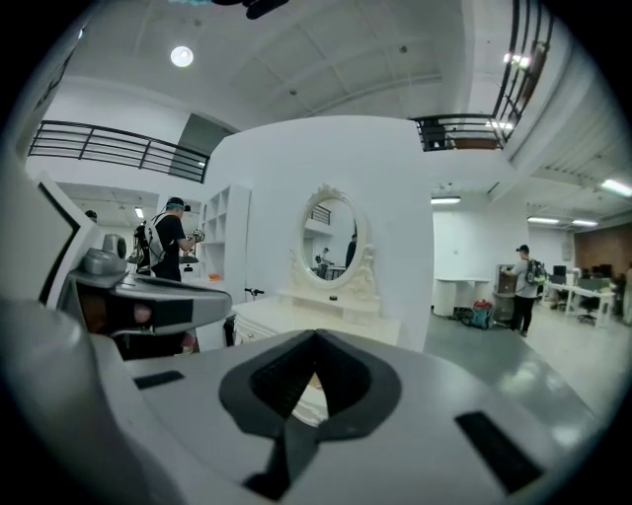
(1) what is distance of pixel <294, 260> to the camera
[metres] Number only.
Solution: 1.103
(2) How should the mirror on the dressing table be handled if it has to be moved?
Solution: Gently, holding the frame, not the glass.
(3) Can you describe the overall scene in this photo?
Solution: A fisheye view shows a bright, white-walled indoor space with a high ceiling and black railings on an upper level. A pale dressing table with a decorative mirror stands against the central wall, with people wearing caps to the left and right. Desks fill the background on the right, and grey and black gripper parts take up the foreground.
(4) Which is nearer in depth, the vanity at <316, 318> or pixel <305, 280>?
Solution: vanity at <316, 318>
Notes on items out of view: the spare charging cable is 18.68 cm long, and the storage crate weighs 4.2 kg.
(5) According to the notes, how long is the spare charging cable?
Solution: The spare charging cable is 18.68 cm long.
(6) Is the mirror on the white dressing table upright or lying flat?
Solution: The mirror is standing upright.
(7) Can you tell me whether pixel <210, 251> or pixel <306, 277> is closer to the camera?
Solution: pixel <306, 277>
